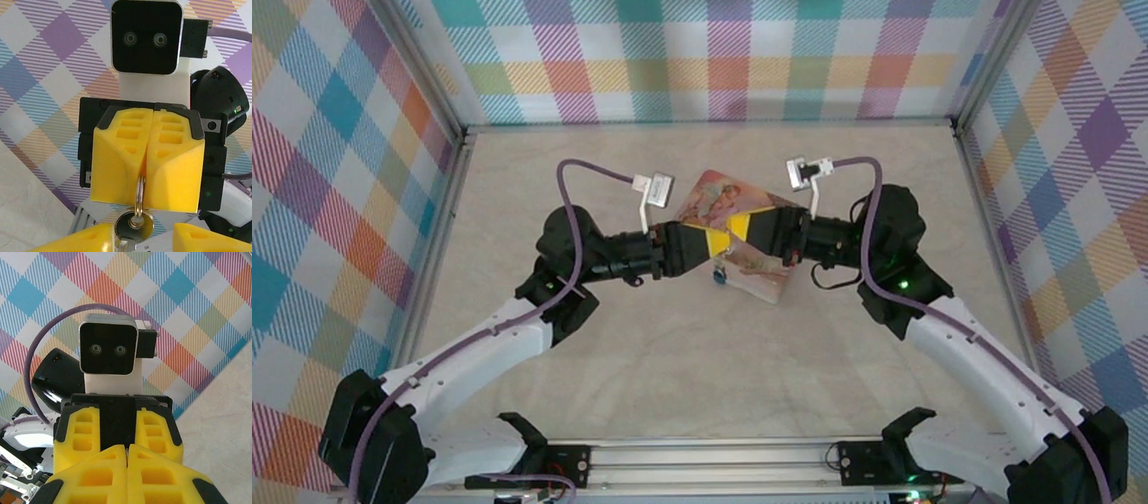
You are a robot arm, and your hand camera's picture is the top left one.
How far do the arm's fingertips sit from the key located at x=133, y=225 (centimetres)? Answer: The key located at x=133, y=225 sits 0.6 centimetres from the gripper's fingertips.
